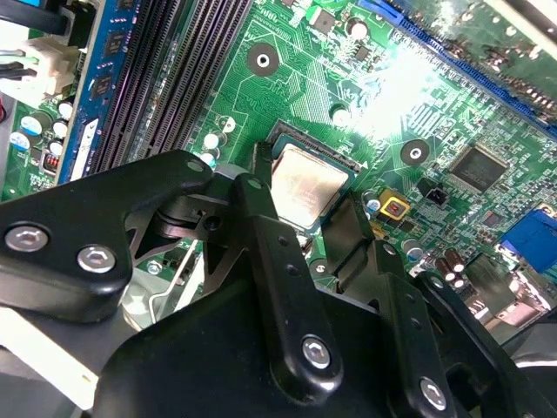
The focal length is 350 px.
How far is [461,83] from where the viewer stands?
13.4 centimetres

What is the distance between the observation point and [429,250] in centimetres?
17.5

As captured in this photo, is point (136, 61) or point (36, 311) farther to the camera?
point (136, 61)

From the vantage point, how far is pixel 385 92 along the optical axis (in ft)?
0.446

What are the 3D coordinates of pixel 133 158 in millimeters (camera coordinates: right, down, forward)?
(-62, -21, 147)

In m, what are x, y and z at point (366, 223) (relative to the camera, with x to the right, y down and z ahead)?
(0.035, 0.007, 0.137)

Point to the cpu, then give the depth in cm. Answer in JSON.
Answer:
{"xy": [305, 185], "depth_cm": 14.8}

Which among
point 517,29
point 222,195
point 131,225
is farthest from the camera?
point 222,195

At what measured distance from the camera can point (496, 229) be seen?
16.9 cm

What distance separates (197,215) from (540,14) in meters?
0.094

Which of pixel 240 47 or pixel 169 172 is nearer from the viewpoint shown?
pixel 169 172

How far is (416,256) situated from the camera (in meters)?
0.168

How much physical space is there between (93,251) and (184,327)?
2.4 centimetres

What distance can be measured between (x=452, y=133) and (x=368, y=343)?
0.338ft

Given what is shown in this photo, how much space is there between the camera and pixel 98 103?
12.2 centimetres

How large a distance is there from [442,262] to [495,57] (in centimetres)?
11.5

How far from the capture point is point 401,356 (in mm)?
75

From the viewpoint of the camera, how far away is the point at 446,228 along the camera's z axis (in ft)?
0.553
